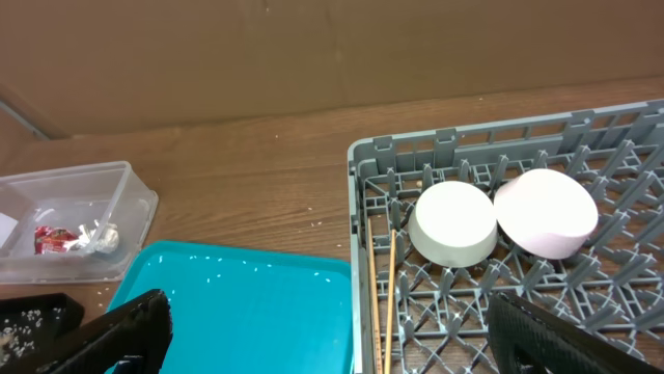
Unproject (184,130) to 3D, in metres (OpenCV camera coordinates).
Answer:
(-0.348, -0.132, 0.805)

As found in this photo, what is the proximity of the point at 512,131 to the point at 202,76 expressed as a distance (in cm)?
59.4

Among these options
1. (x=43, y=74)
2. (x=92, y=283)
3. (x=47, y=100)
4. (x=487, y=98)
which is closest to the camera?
(x=92, y=283)

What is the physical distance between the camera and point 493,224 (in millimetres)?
416

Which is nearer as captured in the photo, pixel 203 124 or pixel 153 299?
pixel 153 299

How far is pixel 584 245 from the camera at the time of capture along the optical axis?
456mm

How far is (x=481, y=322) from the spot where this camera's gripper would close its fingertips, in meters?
0.406

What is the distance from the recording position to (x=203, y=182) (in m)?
0.691

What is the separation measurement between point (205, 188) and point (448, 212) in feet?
1.553

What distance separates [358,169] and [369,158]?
0.027 meters

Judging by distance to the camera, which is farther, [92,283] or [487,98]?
[487,98]

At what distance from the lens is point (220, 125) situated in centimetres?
79.0

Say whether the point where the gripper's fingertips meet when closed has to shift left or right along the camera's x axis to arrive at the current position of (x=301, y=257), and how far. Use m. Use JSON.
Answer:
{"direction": "left", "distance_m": 0.043}

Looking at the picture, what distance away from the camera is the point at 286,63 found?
65.6 cm

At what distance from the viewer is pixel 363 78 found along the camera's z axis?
67.0cm

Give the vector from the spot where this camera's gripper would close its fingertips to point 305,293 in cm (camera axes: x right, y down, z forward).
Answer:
(-3.5, 12.7, 41.1)

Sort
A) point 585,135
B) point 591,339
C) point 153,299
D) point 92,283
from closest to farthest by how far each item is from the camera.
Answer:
point 591,339 < point 153,299 < point 585,135 < point 92,283

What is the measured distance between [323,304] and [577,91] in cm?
60.7

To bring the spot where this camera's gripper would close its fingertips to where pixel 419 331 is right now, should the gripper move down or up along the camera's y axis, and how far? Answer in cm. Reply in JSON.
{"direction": "down", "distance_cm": 15.7}

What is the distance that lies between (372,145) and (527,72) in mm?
354

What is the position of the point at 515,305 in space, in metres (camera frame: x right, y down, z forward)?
(0.046, 0.030, 0.082)

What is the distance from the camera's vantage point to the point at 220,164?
2.335 ft

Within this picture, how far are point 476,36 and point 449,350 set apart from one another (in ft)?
1.651

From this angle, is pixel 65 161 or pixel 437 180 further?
pixel 65 161

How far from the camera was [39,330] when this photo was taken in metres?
0.561

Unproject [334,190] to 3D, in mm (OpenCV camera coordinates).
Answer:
(10, 9, 610)

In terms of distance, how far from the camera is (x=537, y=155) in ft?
1.642
